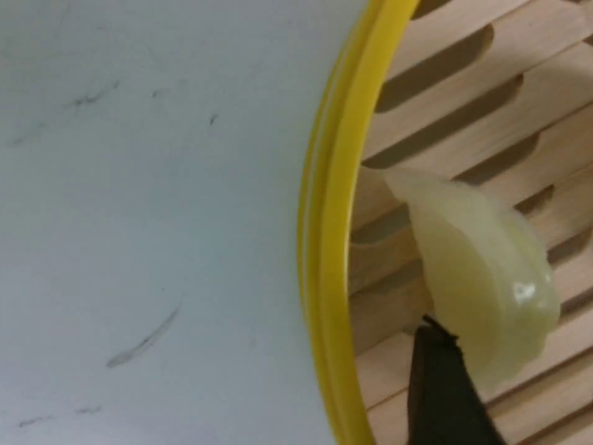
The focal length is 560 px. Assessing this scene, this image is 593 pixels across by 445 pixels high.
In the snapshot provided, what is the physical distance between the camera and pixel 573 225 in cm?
14.4

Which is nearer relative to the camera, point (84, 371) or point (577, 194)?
point (577, 194)

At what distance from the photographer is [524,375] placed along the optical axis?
146mm

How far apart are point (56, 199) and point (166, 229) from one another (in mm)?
32

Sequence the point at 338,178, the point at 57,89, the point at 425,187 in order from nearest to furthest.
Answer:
the point at 338,178
the point at 425,187
the point at 57,89

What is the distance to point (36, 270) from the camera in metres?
0.163

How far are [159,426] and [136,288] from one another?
4.2 cm

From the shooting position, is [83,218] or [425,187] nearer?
[425,187]

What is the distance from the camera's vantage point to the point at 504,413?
0.146 meters

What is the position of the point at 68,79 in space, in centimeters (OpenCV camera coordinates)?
(-6.4, -4.0, 16.0)

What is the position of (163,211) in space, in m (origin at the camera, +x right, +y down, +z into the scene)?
(-0.039, -0.003, 0.164)

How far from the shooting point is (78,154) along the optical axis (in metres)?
0.162

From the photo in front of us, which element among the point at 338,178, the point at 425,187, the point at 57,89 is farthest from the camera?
the point at 57,89

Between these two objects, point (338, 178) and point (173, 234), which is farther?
point (173, 234)

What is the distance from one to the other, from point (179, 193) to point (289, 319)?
5.0 cm

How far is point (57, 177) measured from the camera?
0.162 metres

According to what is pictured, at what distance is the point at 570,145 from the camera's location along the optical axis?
0.142 meters

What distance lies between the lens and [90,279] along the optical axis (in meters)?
0.165

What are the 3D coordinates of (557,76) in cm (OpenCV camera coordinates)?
(6.6, -3.7, 14.0)

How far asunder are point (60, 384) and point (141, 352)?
0.99 inches

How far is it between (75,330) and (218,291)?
0.043m

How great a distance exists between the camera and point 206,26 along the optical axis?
16.1 cm

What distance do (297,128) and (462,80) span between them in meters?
0.050
